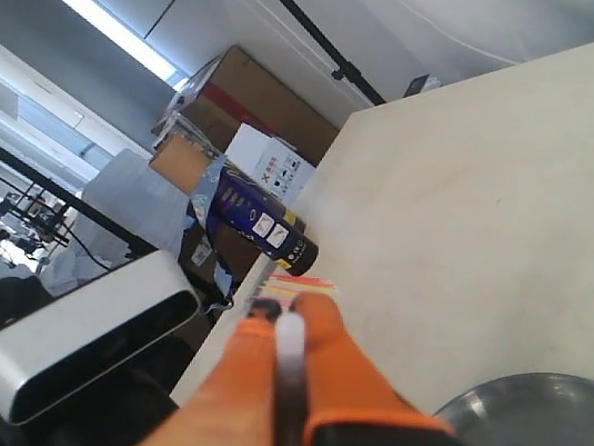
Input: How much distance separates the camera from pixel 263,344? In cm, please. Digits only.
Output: 9.5
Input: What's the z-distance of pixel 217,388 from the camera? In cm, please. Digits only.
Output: 8.2
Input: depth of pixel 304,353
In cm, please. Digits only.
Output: 9.3
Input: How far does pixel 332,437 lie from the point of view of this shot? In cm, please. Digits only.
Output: 6.9
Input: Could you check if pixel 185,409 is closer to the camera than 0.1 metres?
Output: yep
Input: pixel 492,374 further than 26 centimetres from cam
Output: yep
